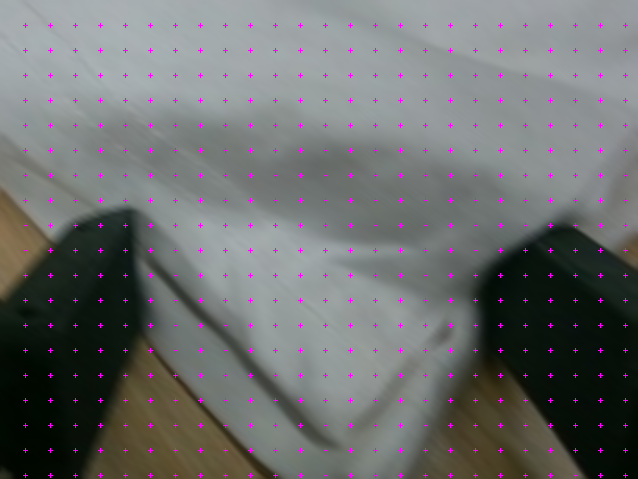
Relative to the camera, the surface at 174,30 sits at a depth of 9.0 centimetres.
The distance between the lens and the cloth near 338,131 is 8.4 centimetres.
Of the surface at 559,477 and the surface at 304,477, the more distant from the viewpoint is the surface at 559,477.
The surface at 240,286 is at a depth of 8.4 centimetres.
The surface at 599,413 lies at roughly 7.2 centimetres from the camera.
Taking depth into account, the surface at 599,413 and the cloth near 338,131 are 4.8 centimetres apart.
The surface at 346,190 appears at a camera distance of 8.5 centimetres.
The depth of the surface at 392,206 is 8.5 centimetres.
